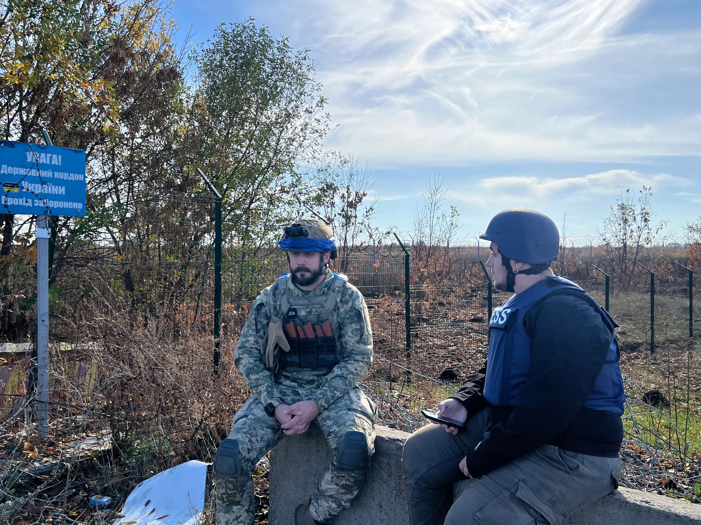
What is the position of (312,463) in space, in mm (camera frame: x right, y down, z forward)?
(-208, 1106, 2936)

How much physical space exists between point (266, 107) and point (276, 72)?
37.1 inches

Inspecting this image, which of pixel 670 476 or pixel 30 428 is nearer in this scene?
pixel 670 476

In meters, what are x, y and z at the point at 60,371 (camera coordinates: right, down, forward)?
(-2.53, 0.95, 4.65)

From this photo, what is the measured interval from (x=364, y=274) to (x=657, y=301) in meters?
13.2

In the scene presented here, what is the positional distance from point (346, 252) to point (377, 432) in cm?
872

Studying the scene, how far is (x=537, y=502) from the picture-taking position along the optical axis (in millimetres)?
1812

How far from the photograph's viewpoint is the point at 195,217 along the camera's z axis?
248 inches

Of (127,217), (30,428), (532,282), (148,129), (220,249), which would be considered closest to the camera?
(532,282)

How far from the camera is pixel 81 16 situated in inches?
273

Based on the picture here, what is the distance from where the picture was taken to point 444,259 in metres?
12.5

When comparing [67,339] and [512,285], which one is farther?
[67,339]

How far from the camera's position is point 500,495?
1.84m

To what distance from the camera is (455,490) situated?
2255 millimetres

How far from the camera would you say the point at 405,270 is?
733 cm

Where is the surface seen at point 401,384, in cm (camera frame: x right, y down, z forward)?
(60, 143, 630)

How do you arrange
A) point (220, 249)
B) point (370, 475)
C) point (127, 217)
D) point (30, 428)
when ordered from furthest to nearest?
point (127, 217), point (220, 249), point (30, 428), point (370, 475)

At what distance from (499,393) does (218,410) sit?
265 cm

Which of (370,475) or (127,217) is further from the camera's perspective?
(127,217)

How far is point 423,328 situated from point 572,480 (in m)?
6.29

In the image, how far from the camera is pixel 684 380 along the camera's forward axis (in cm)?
786

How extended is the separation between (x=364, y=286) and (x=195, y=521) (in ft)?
16.7

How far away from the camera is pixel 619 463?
76.3 inches
